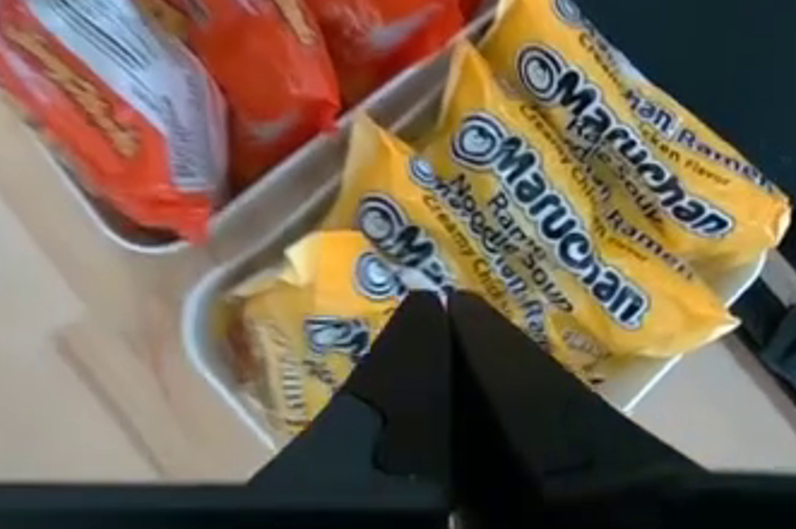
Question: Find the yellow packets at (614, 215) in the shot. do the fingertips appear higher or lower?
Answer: Lower

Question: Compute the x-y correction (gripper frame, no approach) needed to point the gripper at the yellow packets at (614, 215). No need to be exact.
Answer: Right by 3 inches, down by 2 inches

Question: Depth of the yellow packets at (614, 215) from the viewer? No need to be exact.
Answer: 11 inches

